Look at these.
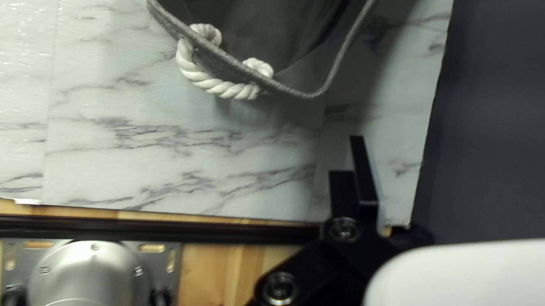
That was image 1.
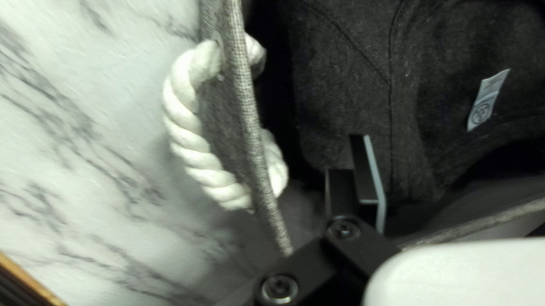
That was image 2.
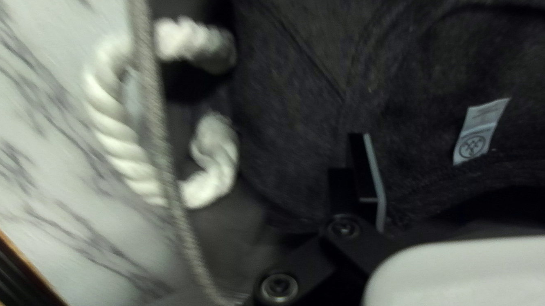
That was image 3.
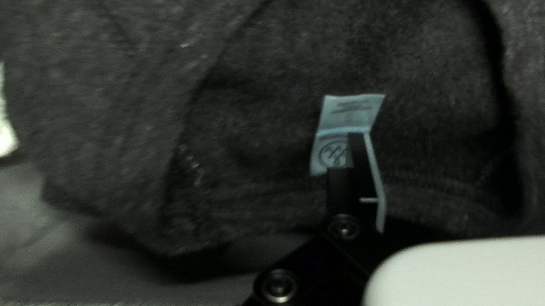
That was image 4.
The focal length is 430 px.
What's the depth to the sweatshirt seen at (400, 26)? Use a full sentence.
The camera's distance to the sweatshirt seen at (400, 26) comes out to 145 millimeters.
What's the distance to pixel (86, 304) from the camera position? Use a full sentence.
Relative to the camera, pixel (86, 304) sits at a depth of 170 millimeters.
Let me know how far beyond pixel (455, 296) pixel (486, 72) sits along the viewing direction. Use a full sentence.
The camera's distance to pixel (486, 72) is greater than its distance to pixel (455, 296) by 78 millimeters.
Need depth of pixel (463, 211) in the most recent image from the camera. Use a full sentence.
Pixel (463, 211) in the most recent image has a depth from the camera of 166 millimeters.
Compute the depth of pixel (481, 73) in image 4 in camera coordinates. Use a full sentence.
Along the camera's viewing axis, pixel (481, 73) in image 4 is 147 millimeters out.
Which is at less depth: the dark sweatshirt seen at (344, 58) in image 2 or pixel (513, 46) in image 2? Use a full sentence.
Between the dark sweatshirt seen at (344, 58) in image 2 and pixel (513, 46) in image 2, the lens is nearest to the dark sweatshirt seen at (344, 58) in image 2.
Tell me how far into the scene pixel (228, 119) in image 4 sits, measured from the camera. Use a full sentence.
The estimated depth of pixel (228, 119) in image 4 from the camera is 160 millimeters.
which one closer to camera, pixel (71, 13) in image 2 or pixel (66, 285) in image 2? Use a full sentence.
Of pixel (71, 13) in image 2 and pixel (66, 285) in image 2, nearest the camera position is pixel (71, 13) in image 2.
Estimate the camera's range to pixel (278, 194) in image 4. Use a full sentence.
The camera sees pixel (278, 194) in image 4 at a depth of 171 millimeters.
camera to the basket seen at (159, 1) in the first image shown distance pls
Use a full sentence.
As far as I can tell, the basket seen at (159, 1) in the first image shown is 381 millimeters from the camera.
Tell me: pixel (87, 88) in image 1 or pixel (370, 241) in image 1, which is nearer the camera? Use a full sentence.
In the comparison between pixel (87, 88) in image 1 and pixel (370, 241) in image 1, the closer to the camera is pixel (370, 241) in image 1.
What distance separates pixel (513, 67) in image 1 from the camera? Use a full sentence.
The distance from the camera to pixel (513, 67) in image 1 is 480 millimeters.
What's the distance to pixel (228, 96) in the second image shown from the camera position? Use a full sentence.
Pixel (228, 96) in the second image shown sits 201 millimeters from the camera.
